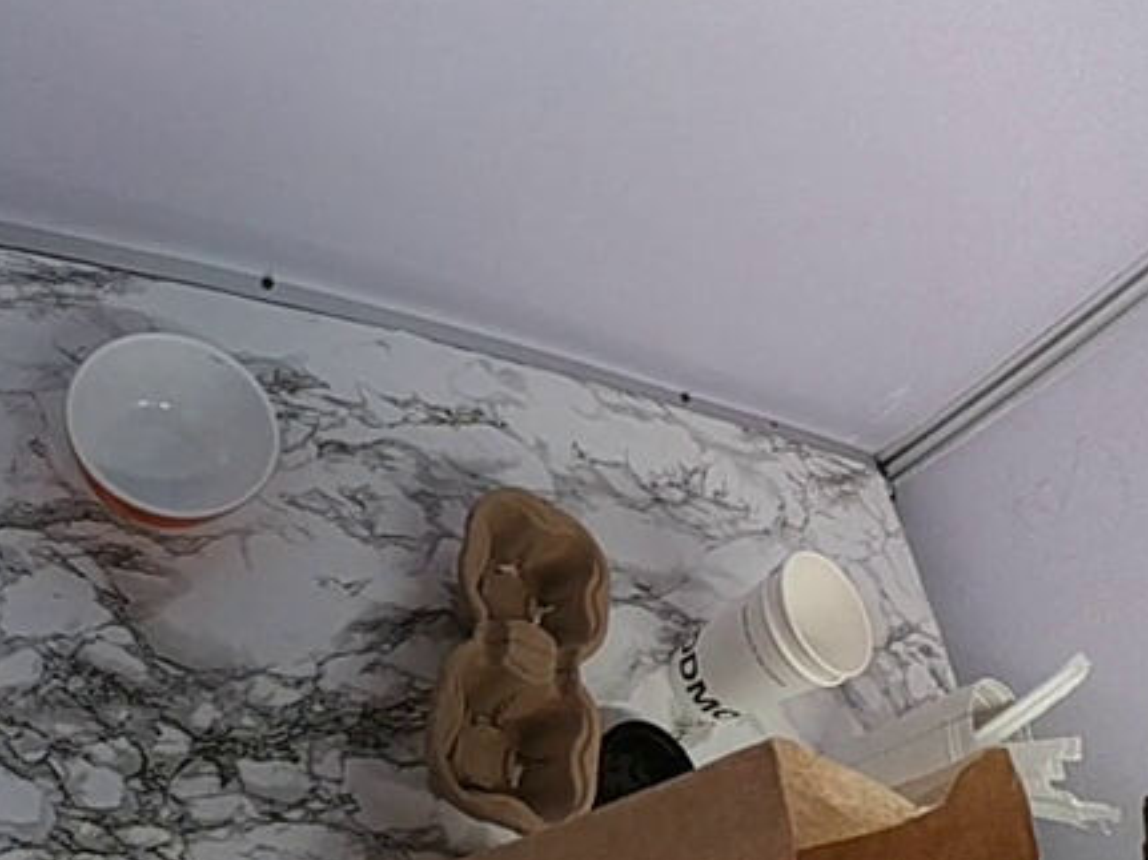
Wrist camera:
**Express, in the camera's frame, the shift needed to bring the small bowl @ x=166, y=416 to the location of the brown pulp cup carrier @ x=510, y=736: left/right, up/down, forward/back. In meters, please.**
0.195 to the right, 0.185 down, 0.029 forward

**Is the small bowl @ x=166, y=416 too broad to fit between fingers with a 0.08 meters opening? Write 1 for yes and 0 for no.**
1

